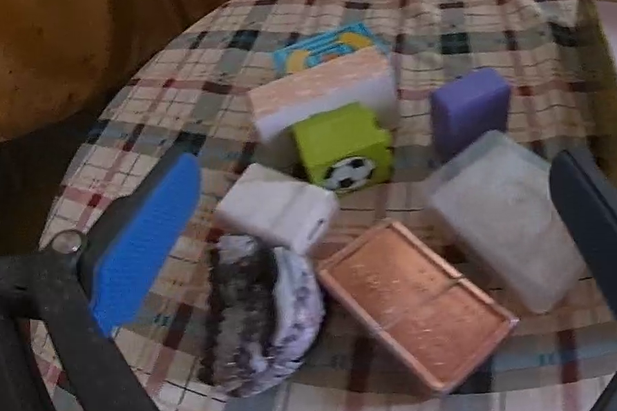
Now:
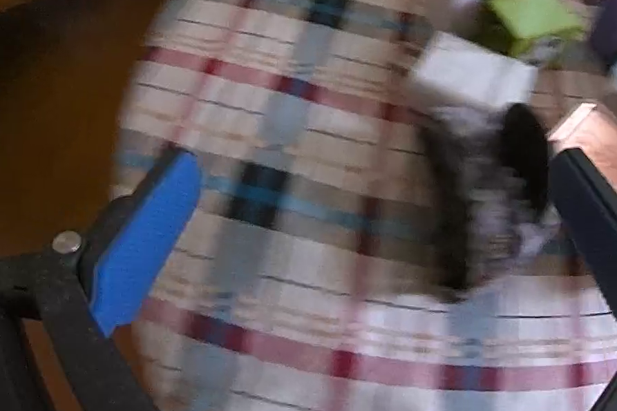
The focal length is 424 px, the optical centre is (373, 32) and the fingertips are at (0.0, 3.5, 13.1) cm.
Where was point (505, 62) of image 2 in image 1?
[298, 189]
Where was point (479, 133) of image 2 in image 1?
[244, 261]
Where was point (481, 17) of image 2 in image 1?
[292, 145]
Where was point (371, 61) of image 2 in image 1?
[209, 191]
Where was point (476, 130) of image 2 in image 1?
[242, 258]
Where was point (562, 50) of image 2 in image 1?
[373, 166]
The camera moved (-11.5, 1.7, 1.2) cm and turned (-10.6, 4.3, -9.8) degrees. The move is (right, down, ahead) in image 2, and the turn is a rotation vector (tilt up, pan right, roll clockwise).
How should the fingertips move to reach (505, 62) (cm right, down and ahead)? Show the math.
Same point in image 1: (298, 189)
Lens distortion: small
With the camera's turn undone = (298, 189) rotated by (10.6, -4.3, 9.8) degrees = (251, 90)
Shift in x = 251 - 505 = -254 px
Pixels from centre = 251 - 373 = -122 px
Depth = (focal length * move right - pixels from centre * move ahead) / shift = (424 * (-11.5) - (-122) * 1.2) / (-254) = (-4876 - (-146.4)) / (-254) = -4729.6 / (-254) = 18.6 cm
Right of the camera ≈ 6.0 cm
Down from the camera ≈ 1.4 cm
Offset = (right, down, depth) - fingertips = (6.0, 1.4, 18.6) - (0.0, 3.5, 13.1) = (6.0, -2.1, 5.5) cm
Would closing now pinch that exact spot? no
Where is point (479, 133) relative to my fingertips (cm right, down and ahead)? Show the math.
Same point in image 1: (244, 261)
Lens distortion: too large to triangulate
Depth ≈ 14.4 cm
Right of the camera ≈ 3.8 cm
Down from the camera ≈ 3.6 cm
Offset = (right, down, depth) - fingertips = (3.8, 3.6, 14.4) - (0.0, 3.5, 13.1) = (3.8, 0.1, 1.3) cm
Would closing now pinch that exact spot? maybe
